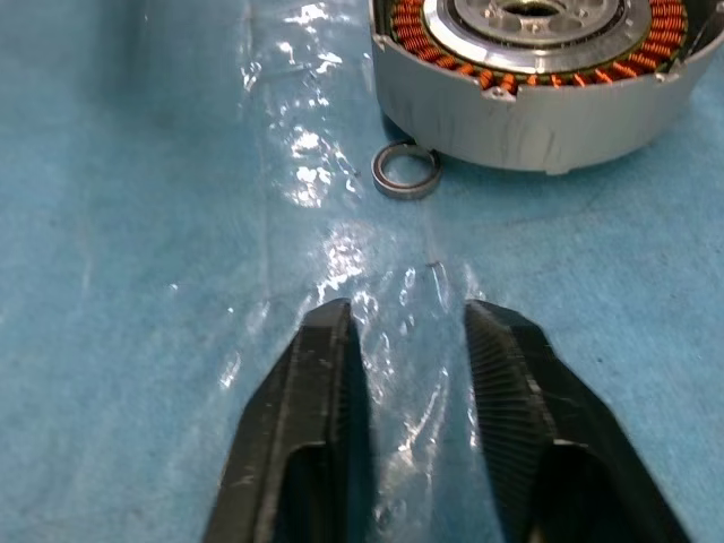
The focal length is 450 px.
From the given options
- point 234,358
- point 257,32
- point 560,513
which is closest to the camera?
point 560,513

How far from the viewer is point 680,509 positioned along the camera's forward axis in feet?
0.275

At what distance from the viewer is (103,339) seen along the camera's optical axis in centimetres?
11.4

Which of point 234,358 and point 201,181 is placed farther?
point 201,181

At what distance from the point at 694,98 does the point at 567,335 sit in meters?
0.092

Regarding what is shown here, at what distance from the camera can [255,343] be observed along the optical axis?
11.0 cm

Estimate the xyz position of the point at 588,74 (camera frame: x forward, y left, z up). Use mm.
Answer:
(108, -57, 50)

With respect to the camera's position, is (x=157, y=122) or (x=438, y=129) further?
(x=157, y=122)

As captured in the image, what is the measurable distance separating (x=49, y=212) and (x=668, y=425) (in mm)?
174

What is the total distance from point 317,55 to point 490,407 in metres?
0.138

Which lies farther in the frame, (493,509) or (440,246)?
(440,246)

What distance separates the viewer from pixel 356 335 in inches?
4.14

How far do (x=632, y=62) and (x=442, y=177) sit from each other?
0.175 feet

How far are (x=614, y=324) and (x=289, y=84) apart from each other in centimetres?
12.7

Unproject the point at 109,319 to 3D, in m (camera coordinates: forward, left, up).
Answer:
(0.117, 0.065, -0.011)

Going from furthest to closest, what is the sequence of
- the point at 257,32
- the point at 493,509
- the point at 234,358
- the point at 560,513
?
the point at 257,32 > the point at 234,358 > the point at 493,509 > the point at 560,513

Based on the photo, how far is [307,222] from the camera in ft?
0.415

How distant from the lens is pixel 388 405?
0.097 m

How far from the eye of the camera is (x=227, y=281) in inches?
4.72

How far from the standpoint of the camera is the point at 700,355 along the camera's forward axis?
98 millimetres

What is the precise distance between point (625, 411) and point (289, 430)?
0.073 meters

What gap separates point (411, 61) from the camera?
10.8cm

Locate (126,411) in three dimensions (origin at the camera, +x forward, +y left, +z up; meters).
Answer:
(0.105, 0.054, -0.032)
